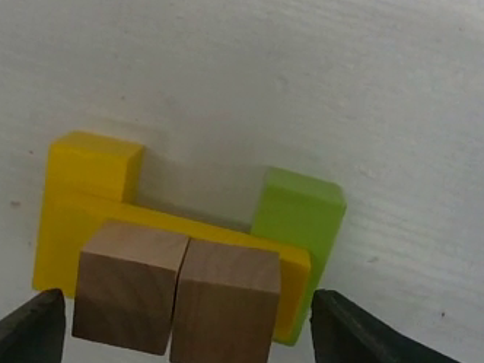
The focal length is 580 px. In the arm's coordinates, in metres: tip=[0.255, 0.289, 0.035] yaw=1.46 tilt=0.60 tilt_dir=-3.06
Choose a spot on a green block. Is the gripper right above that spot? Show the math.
Green block: at (299, 210)
Going straight down, the gripper lands at: (191, 292)
Error right in the image ≈ 0.028 m
Error up in the image ≈ 0.015 m
Image right, in the arm's axes = (cos(yaw), sin(yaw)) = (cos(1.46), sin(1.46)) = (0.111, 0.994)
Image up, in the arm's axes = (-sin(yaw), cos(yaw)) = (-0.994, 0.111)
Move = error right * image right + error up * image up = 0.028 * (0.111, 0.994) + 0.015 * (-0.994, 0.111) = (-0.012, 0.029) m
Target = tip + move = (0.255, 0.289) + (-0.012, 0.029) = (0.243, 0.318) m
Length of the move = sqrt((-0.012)^2 + 0.029^2) = 0.031 m
Lined up (within 0.02 m)? 0.031 >= 0.02, so no
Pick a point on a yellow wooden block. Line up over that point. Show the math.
Yellow wooden block: at (92, 164)
Going straight down, the gripper lands at: (191, 292)
Error right in the image ≈ -0.032 m
Error up in the image ≈ 0.029 m
Image right, in the arm's axes = (cos(yaw), sin(yaw)) = (cos(1.46), sin(1.46)) = (0.111, 0.994)
Image up, in the arm's axes = (-sin(yaw), cos(yaw)) = (-0.994, 0.111)
Move = error right * image right + error up * image up = -0.032 * (0.111, 0.994) + 0.029 * (-0.994, 0.111) = (-0.032, -0.029) m
Target = tip + move = (0.255, 0.289) + (-0.032, -0.029) = (0.223, 0.260) m
Length of the move = sqrt((-0.032)^2 + (-0.029)^2) = 0.043 m
Lined up before the move (within 0.02 m)? 0.043 >= 0.02, so no
